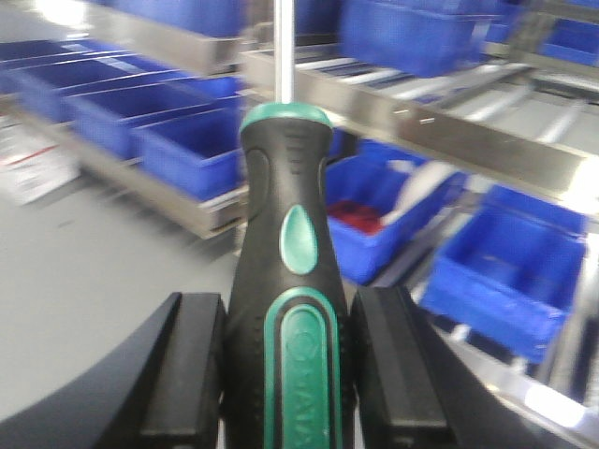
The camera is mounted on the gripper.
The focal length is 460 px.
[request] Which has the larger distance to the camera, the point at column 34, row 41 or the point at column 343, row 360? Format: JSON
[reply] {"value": "point at column 34, row 41"}
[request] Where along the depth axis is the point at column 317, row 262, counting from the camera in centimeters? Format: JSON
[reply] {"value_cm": 11.2}
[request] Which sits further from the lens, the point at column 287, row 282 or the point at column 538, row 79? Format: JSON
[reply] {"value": "point at column 538, row 79"}
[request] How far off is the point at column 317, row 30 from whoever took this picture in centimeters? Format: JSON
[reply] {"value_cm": 154.2}
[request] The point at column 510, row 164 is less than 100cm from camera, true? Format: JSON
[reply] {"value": true}
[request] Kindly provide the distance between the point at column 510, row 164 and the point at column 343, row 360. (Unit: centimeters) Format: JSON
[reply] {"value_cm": 81.9}
